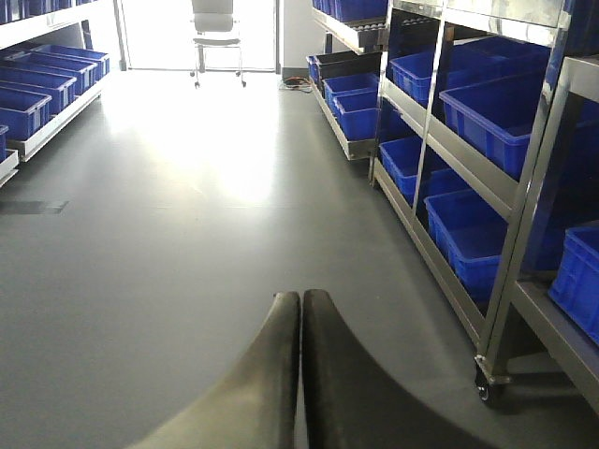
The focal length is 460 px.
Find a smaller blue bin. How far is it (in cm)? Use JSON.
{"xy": [358, 111], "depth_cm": 245.5}
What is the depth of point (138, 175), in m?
2.656
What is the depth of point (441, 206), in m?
1.701
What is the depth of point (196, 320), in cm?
153.9
